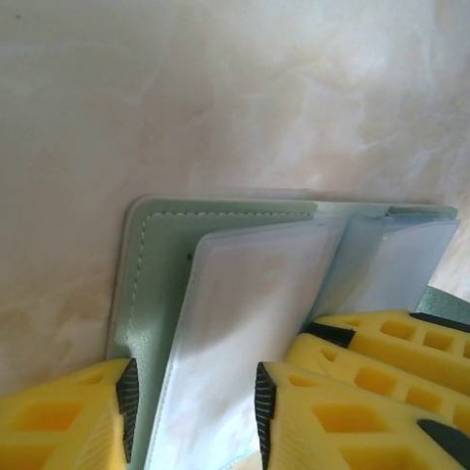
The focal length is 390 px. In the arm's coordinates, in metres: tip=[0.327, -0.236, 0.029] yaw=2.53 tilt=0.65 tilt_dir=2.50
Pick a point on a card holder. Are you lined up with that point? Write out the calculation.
Card holder: pixel (147, 283)
Spot straight below the gripper: (185, 366)
Offset right in the picture: about -0.007 m
Offset up in the picture: about 0.026 m
Picture right, in the arm's axes = (cos(yaw), sin(yaw)) = (cos(2.53), sin(2.53)) = (-0.819, 0.574)
Picture up, in the arm's axes = (-sin(yaw), cos(yaw)) = (-0.574, -0.819)
Move = offset right * picture right + offset up * picture up = -0.007 * (-0.819, 0.574) + 0.026 * (-0.574, -0.819) = (-0.009, -0.025) m
Goal = tip + move = (0.327, -0.236) + (-0.009, -0.025) = (0.318, -0.261) m
Distance to move = sqrt((-0.009)^2 + (-0.025)^2) = 0.027 m
Lined up (within 0.02 m)? 0.027 >= 0.02, so no
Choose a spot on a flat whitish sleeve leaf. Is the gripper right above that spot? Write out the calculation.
Flat whitish sleeve leaf: pixel (240, 294)
Spot straight below the gripper: (185, 366)
Offset right in the picture: about 0.017 m
Offset up in the picture: about 0.016 m
Picture right, in the arm's axes = (cos(yaw), sin(yaw)) = (cos(2.53), sin(2.53)) = (-0.819, 0.574)
Picture up, in the arm's axes = (-sin(yaw), cos(yaw)) = (-0.574, -0.819)
Move = offset right * picture right + offset up * picture up = 0.017 * (-0.819, 0.574) + 0.016 * (-0.574, -0.819) = (-0.023, -0.003) m
Goal = tip + move = (0.327, -0.236) + (-0.023, -0.003) = (0.304, -0.239) m
Distance to move = sqrt((-0.023)^2 + (-0.003)^2) = 0.023 m
Lined up (within 0.02 m)? 0.023 >= 0.02, so no
